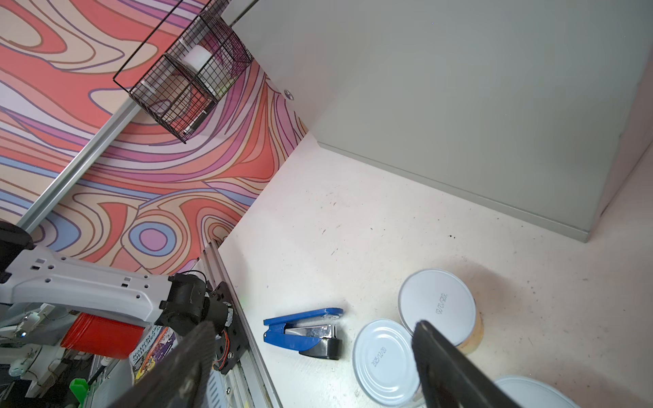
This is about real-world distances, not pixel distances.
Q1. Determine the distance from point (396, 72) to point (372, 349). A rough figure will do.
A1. Around 0.28 metres

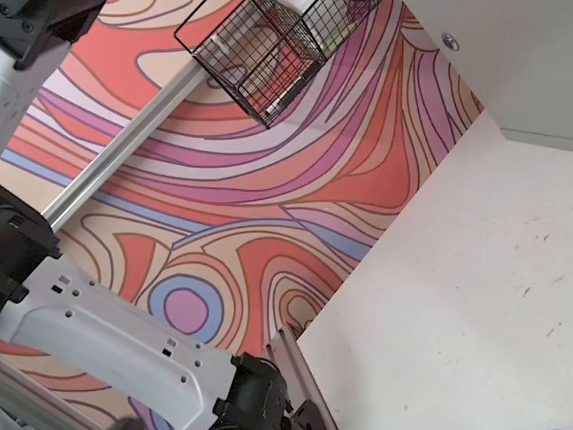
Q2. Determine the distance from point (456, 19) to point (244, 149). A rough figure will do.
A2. Around 0.38 metres

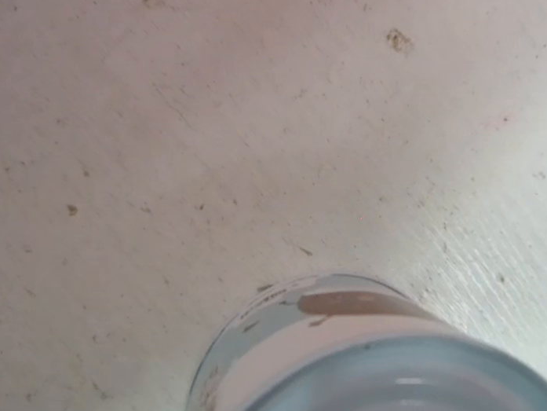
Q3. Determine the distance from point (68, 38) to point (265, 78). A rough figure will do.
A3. Around 0.05 metres

